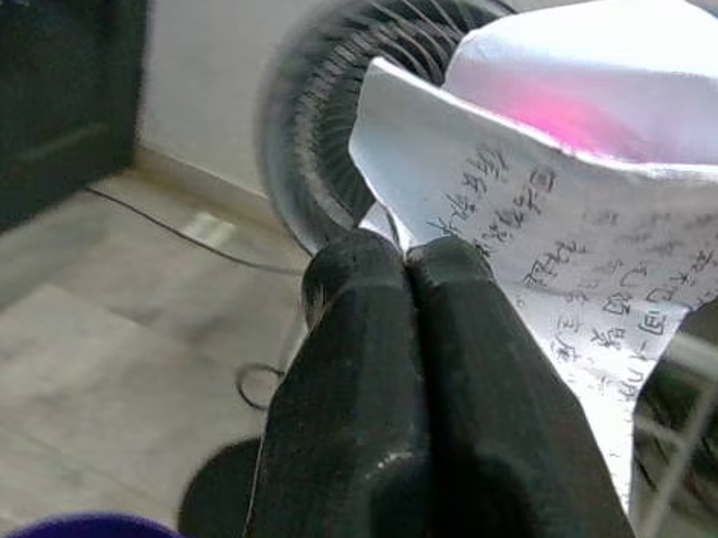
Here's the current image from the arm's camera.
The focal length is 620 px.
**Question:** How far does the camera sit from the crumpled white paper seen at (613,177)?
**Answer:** 99 millimetres

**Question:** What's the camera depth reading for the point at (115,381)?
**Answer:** 1011 millimetres

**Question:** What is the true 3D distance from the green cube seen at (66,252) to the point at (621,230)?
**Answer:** not in view

